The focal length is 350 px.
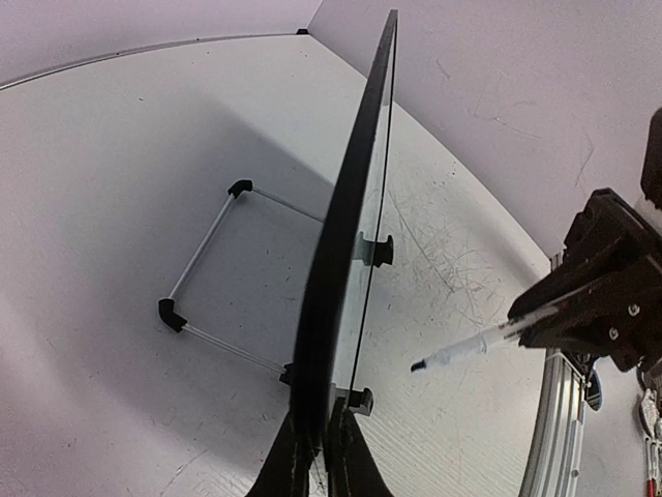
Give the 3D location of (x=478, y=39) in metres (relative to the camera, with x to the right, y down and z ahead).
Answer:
(0.293, -0.378, 0.542)

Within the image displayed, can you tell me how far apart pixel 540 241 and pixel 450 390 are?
488mm

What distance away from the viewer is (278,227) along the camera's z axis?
33.0 centimetres

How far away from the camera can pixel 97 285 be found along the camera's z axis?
216mm

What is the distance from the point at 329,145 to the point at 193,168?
0.19 metres

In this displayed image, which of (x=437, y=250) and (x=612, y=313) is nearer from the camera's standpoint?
(x=612, y=313)

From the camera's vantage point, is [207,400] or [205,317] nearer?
[207,400]

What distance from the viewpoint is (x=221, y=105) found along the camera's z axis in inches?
15.54

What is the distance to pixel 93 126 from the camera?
286 mm

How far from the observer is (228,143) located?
1.190ft

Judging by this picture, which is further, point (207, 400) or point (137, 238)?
point (137, 238)

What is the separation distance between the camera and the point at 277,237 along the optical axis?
0.32 m

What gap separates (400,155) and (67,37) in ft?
1.66

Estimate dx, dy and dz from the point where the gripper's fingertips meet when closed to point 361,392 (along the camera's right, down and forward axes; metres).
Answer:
(0.030, 0.064, 0.159)

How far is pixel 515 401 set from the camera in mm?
349

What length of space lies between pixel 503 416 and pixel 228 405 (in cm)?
30.1

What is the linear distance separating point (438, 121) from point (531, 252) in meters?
0.32

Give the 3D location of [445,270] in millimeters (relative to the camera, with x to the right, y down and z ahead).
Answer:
(153, 35, 418)

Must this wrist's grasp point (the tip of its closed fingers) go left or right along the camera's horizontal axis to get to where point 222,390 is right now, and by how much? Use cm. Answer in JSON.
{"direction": "left", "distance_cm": 6.8}

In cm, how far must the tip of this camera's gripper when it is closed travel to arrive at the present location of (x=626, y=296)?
14.6

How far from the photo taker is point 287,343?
10.48 inches

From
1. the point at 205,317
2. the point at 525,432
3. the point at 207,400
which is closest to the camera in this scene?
the point at 207,400

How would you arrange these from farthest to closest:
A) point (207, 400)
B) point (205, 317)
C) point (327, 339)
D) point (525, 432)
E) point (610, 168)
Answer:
1. point (610, 168)
2. point (525, 432)
3. point (205, 317)
4. point (207, 400)
5. point (327, 339)

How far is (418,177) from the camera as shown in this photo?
51.6 cm

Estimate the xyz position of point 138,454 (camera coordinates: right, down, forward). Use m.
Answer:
(-0.114, 0.131, 0.170)

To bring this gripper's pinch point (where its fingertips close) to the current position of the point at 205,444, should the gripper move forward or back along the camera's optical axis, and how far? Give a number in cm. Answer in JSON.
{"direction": "forward", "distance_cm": 10.1}

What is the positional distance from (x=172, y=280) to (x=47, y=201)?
12.9cm
